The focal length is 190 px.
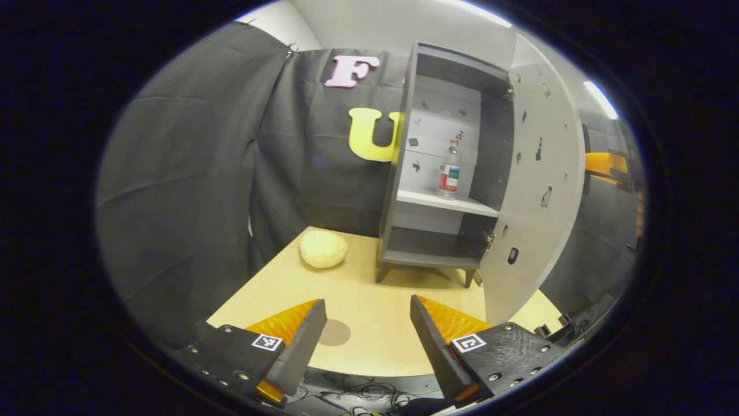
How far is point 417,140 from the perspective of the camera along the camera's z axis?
739 mm

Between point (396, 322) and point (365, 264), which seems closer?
point (396, 322)

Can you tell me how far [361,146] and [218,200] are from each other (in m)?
0.804

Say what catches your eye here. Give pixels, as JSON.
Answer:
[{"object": "clear plastic bottle", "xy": [450, 171]}]

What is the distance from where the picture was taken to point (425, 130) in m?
0.721

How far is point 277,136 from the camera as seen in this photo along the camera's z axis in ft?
2.810

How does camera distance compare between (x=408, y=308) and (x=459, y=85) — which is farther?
(x=459, y=85)

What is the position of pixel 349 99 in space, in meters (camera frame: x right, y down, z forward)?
(-0.113, -0.715, 0.864)

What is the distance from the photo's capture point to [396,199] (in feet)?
1.721

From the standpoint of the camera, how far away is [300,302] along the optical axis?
18.20 inches

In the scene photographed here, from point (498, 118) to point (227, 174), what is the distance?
4.118 ft

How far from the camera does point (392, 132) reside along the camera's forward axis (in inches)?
34.68

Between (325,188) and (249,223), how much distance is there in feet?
1.810

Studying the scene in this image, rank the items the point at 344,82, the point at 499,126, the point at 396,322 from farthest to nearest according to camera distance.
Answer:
the point at 344,82 > the point at 499,126 > the point at 396,322

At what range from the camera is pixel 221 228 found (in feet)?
2.370

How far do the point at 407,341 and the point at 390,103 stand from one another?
1.187 m

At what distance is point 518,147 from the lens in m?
0.384

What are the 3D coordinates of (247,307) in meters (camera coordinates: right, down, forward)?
(-0.351, 0.320, 0.371)
